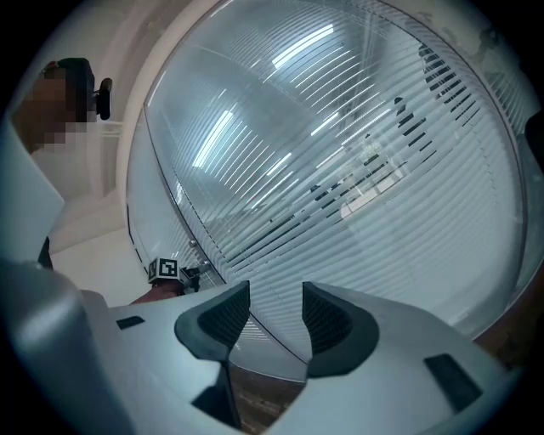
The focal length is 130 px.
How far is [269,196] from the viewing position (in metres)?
0.28

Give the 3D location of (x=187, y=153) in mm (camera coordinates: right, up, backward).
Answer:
(-291, 216, -356)

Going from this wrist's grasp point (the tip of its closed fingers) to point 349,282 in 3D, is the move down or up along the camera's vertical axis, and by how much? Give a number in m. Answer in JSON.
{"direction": "down", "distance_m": 0.095}

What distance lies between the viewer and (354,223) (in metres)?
0.22

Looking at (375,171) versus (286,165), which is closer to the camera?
(375,171)

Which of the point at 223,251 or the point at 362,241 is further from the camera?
the point at 223,251

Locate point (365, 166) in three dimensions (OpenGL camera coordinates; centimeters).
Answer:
(16.3, 9.2, -19.1)

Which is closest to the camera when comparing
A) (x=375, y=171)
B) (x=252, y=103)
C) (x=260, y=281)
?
(x=375, y=171)

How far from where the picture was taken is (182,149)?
36.5cm

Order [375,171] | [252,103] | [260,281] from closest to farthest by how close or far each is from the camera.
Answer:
[375,171], [252,103], [260,281]

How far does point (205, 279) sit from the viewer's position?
1.534ft

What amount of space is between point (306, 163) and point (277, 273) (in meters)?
0.27

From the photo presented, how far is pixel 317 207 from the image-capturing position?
0.797ft

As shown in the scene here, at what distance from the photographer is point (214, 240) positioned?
0.39 metres

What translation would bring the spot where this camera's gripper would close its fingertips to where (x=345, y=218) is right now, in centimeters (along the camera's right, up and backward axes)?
(14.3, 5.1, -12.0)

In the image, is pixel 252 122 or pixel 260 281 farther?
pixel 260 281

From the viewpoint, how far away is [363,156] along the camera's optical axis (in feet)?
0.62

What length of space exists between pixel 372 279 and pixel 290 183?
277 mm

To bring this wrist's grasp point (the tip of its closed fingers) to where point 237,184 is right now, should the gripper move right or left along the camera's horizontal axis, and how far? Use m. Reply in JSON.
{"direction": "left", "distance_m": 0.084}

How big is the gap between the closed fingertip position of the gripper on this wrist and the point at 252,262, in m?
0.25

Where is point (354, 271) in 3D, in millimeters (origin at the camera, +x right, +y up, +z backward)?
(173, -117, -241)

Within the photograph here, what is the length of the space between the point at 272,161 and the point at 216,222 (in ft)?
0.79

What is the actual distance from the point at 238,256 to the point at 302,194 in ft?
0.82

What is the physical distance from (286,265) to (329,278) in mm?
104

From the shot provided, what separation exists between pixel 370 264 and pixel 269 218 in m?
0.24

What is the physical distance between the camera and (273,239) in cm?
29.9

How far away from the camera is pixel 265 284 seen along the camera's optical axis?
1.125 ft
